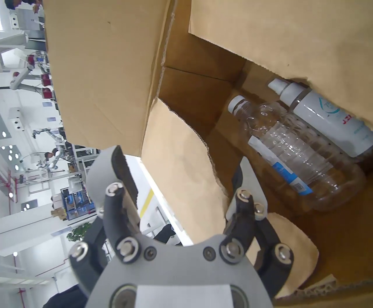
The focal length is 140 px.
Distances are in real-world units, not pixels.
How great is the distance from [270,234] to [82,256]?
9.9 centimetres

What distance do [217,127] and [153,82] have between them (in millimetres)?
172

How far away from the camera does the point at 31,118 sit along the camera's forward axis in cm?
424.5

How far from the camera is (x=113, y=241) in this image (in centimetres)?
6.1

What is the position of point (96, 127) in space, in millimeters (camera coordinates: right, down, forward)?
(-131, -43, 211)

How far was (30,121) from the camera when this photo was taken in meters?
4.276

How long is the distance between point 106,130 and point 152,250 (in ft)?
0.671

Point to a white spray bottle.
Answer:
[322,116]

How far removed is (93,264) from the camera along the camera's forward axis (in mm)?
63

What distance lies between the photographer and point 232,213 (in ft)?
0.277

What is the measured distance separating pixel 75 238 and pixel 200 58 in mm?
7277

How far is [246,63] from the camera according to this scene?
229 millimetres

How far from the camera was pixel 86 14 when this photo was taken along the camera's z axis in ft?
0.395

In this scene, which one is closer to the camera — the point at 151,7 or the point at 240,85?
the point at 151,7

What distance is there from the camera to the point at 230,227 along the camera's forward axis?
0.074m

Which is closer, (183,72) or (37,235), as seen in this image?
(183,72)

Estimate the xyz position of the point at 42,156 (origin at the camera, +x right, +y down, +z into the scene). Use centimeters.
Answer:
(-482.3, 1.0, 454.6)

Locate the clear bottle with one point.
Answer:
(291,158)
